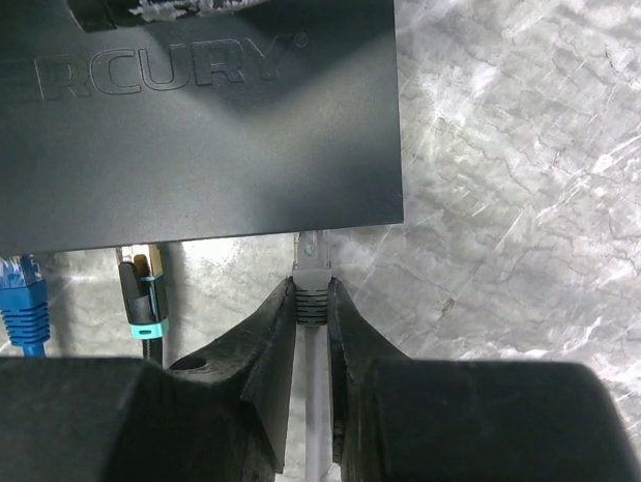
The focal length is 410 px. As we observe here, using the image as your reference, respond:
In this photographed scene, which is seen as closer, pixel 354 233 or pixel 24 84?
pixel 24 84

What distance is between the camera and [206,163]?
0.386 feet

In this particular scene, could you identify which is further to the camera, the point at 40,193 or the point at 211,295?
the point at 211,295

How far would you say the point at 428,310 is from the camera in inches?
6.10

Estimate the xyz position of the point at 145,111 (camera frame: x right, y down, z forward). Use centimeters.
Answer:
(-4.9, -3.7, 11.5)

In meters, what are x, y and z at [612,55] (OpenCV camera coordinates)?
(0.099, -0.063, 0.135)

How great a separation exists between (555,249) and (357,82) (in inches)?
3.84

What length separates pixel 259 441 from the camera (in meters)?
0.07

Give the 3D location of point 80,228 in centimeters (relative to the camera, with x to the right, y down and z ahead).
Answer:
(-7.3, -0.4, 12.3)

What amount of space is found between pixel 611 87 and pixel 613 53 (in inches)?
0.43

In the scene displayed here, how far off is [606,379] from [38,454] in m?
0.19

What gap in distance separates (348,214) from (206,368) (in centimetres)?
6.7

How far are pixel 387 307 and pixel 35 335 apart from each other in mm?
125

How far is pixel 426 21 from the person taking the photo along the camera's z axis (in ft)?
0.44

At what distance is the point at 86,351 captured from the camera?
0.16 metres

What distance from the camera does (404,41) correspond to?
135 millimetres

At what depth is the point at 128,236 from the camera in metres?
0.12

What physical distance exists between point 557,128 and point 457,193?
41 mm

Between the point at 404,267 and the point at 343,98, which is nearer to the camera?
the point at 343,98

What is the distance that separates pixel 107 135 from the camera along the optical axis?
11.7 cm

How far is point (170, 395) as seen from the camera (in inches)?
1.60
